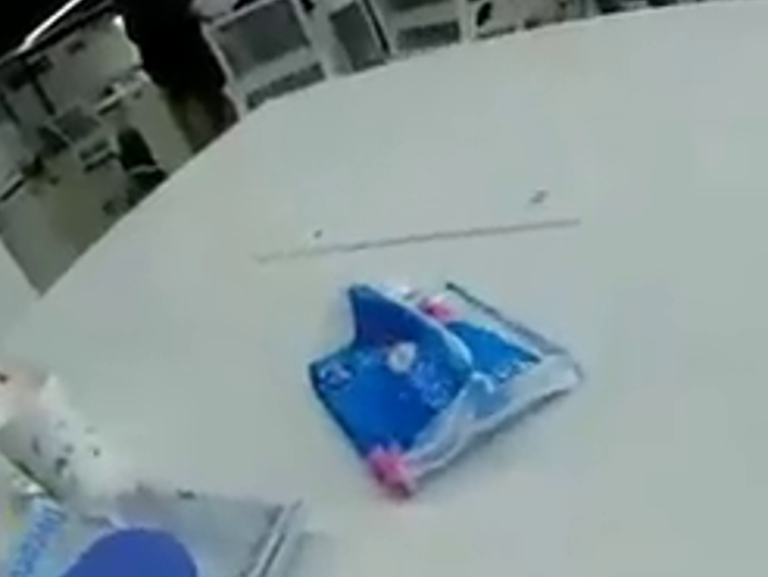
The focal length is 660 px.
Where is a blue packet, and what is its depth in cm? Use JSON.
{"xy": [438, 372], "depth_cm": 32.6}
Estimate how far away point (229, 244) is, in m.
0.638
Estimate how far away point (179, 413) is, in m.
0.429
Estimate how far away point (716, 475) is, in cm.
24.5
